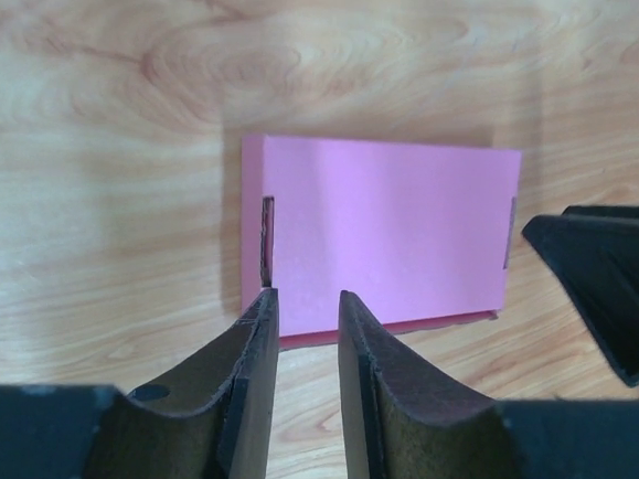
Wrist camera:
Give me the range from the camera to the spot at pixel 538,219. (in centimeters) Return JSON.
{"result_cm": 21.5}
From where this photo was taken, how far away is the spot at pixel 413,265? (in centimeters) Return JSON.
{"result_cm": 20.9}
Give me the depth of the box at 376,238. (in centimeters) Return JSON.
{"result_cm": 19.9}
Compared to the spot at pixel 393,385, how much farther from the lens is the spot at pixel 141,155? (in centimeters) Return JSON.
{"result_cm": 10.1}
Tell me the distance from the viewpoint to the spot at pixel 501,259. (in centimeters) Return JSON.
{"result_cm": 23.2}
